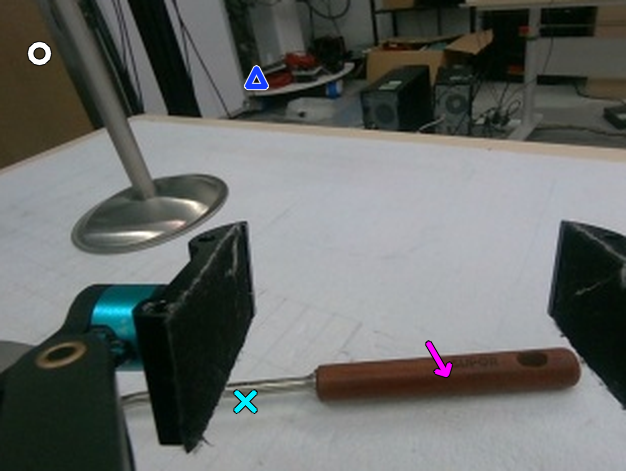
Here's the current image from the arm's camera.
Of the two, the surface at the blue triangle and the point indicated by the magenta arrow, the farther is the surface at the blue triangle.
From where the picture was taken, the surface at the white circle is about 1708 millimetres away.
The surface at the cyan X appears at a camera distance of 233 millimetres.
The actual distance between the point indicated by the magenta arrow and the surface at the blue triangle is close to 2928 millimetres.
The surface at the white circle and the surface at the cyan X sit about 1915 millimetres from each other.
